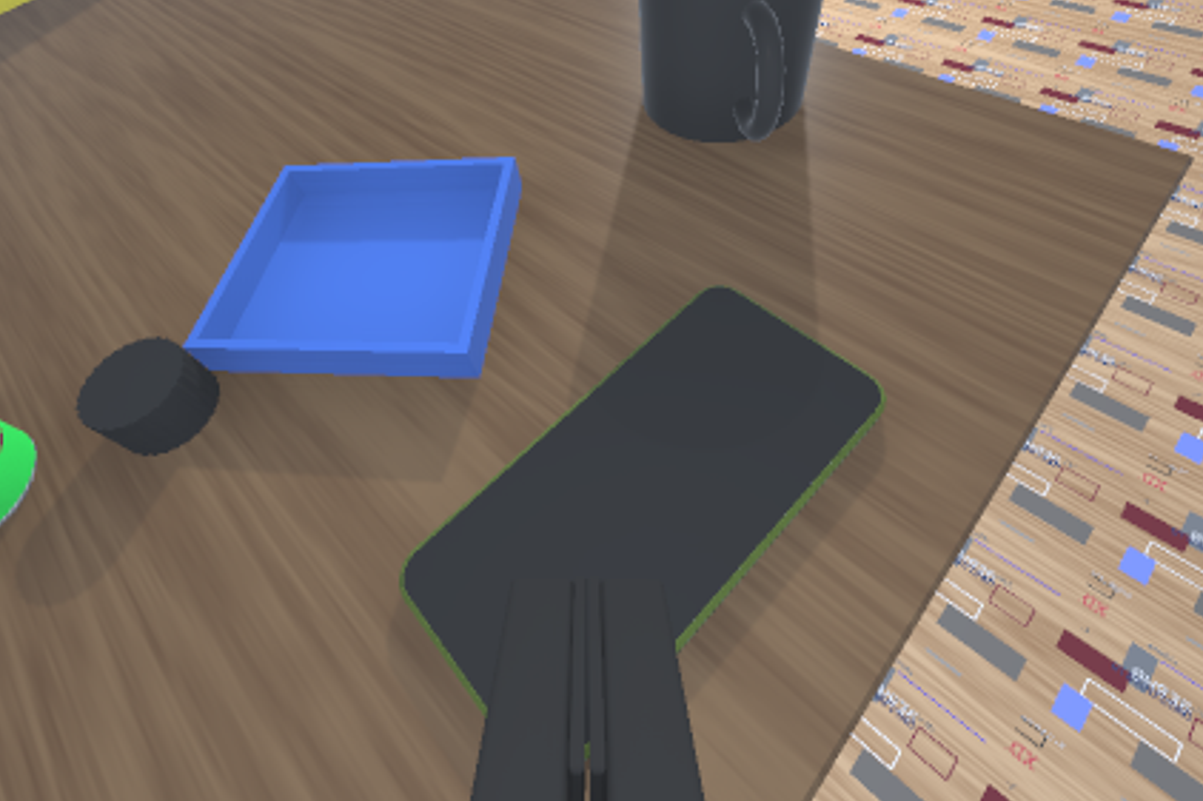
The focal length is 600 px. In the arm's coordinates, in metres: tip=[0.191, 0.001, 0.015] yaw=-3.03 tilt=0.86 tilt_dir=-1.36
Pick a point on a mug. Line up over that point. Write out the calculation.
Mug: pixel (716, 9)
Going straight down, the gripper lands at: (606, 635)
Offset right in the picture ≈ 0.054 m
Offset up in the picture ≈ 0.216 m
Picture right, in the arm's axes = (cos(yaw), sin(yaw)) = (cos(-3.03), sin(-3.03)) = (-0.994, -0.111)
Picture up, in the arm's axes = (-sin(yaw), cos(yaw)) = (0.111, -0.994)
Move = offset right · picture right + offset up · picture up = 0.054 · (-0.994, -0.111) + 0.216 · (0.111, -0.994) = (-0.030, -0.221) m
Target = tip + move = (0.191, 0.001) + (-0.030, -0.221) = (0.161, -0.220) m
Length of the move = √((-0.030)² + (-0.221)²) = 0.223 m
Already lined up (within 0.02 m)? 0.223 ≥ 0.02, so no
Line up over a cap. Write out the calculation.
Cap: pixel (149, 397)
Going straight down, the gripper lands at: (606, 635)
Offset right in the picture ≈ -0.165 m
Offset up in the picture ≈ 0.077 m
Picture right, in the arm's axes = (cos(yaw), sin(yaw)) = (cos(-3.03), sin(-3.03)) = (-0.994, -0.111)
Picture up, in the arm's axes = (-sin(yaw), cos(yaw)) = (0.111, -0.994)
Move = offset right · picture right + offset up · picture up = -0.165 · (-0.994, -0.111) + 0.077 · (0.111, -0.994) = (0.173, -0.058) m
Target = tip + move = (0.191, 0.001) + (0.173, -0.058) = (0.364, -0.057) m
Length of the move = √(0.173² + (-0.058)²) = 0.182 m
Already lined up (within 0.02 m)? 0.182 ≥ 0.02, so no
